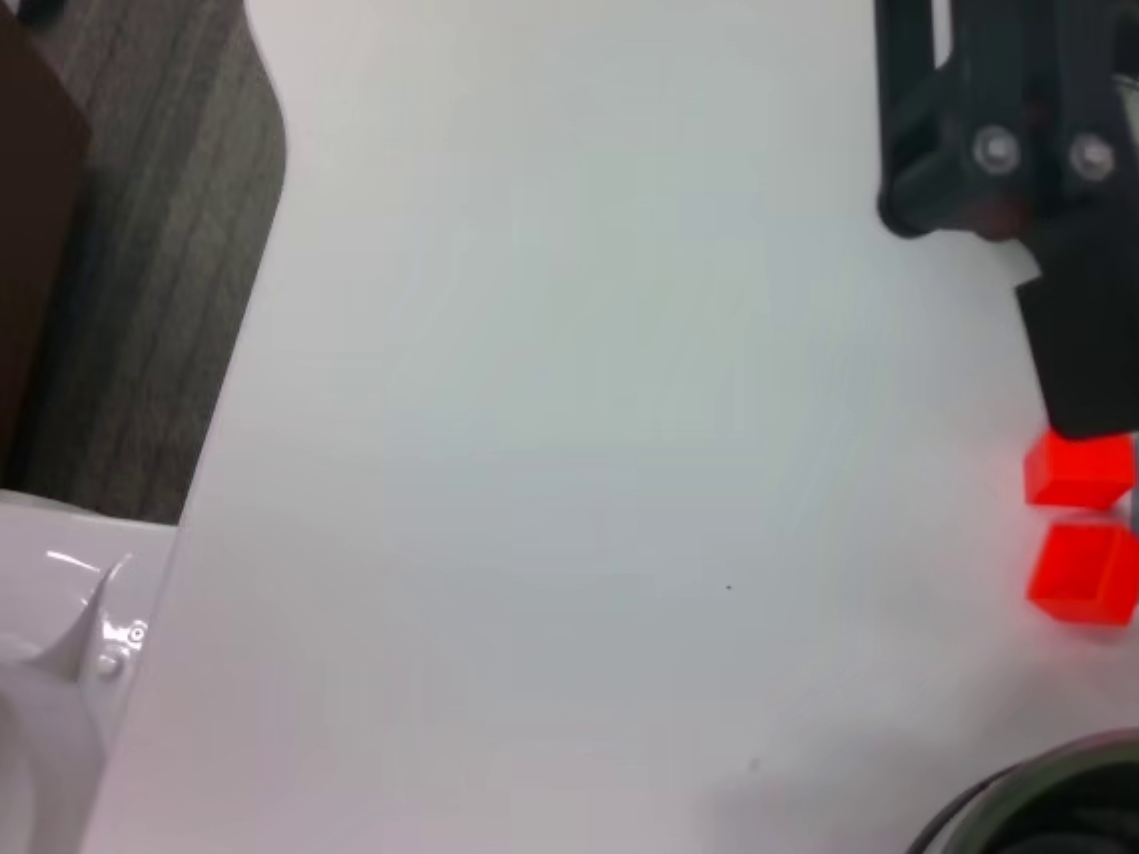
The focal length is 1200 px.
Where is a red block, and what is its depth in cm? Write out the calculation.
Position in the image: (1092, 565)
Opposite edges: (1084, 624), (1091, 526)
Apparent size = √((1091 - 1084)² + (624 - 526)²) = 98 px
True size ≈ 1.7 cm
Depth = focal length · true size / apparent size = 1200 · 1.7 / 98 = 20.8 cm
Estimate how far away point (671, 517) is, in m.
0.23
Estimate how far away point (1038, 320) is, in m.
0.15
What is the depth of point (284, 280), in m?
0.25
